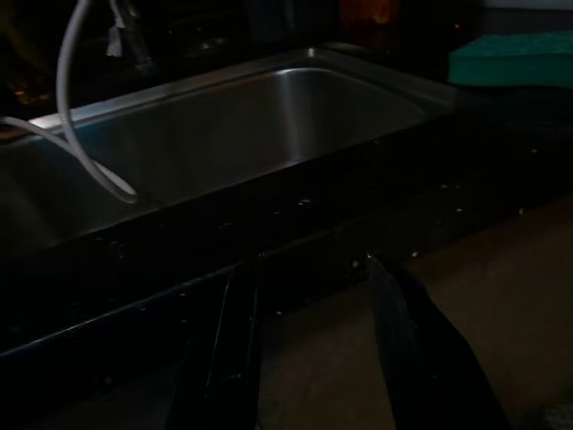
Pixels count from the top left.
The spot at pixel [269, 136] sits 62.9 centimeters from the camera.
Seen from the camera, the spot at pixel [403, 92] lies at a depth of 40.6 centimeters.
The spot at pixel [248, 75] lies at roughly 58.7 centimeters from the camera.
The estimated depth of the spot at pixel [180, 107] from the camera is 56.6 centimeters.
The depth of the spot at pixel [105, 103] is 54.4 centimeters.
